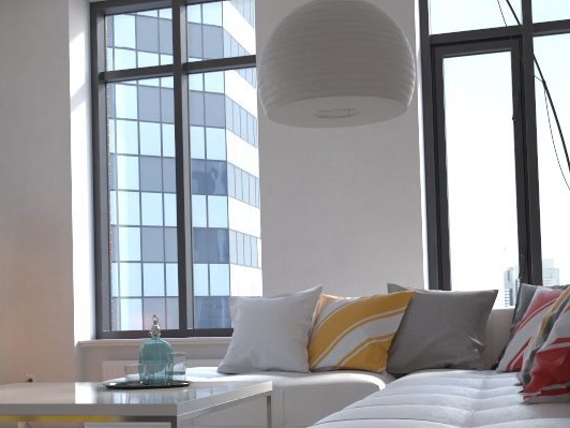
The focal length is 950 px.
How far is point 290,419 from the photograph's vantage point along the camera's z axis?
397cm

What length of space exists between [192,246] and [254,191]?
0.58 m

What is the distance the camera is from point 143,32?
685cm

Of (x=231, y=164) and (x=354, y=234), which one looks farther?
(x=231, y=164)

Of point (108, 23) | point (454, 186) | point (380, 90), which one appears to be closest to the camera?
point (380, 90)

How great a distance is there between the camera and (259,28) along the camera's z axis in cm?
615

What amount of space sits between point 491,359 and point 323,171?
181 cm

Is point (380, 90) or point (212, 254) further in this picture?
point (212, 254)

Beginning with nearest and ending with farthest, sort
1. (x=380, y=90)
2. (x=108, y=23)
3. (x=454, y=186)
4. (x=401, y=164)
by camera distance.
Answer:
(x=380, y=90)
(x=401, y=164)
(x=454, y=186)
(x=108, y=23)

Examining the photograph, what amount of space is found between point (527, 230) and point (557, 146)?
0.55 metres

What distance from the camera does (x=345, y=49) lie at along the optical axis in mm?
3425

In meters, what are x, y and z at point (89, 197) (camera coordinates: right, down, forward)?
(-1.37, -0.11, 6.60)

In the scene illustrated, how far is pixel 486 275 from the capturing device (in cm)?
611

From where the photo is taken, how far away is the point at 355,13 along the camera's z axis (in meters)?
3.50

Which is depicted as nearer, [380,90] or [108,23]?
[380,90]

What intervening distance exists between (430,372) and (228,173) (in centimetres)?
285

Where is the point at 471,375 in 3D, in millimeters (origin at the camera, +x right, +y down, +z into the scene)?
(775, 673, 3971)

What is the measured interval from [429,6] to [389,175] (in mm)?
1230

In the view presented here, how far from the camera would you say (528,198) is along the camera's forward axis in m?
6.09

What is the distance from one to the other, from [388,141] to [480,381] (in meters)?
2.54

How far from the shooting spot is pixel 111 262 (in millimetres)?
6711

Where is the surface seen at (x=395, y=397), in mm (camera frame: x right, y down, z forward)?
(328, 543, 2810)

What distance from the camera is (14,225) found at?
6.41 m
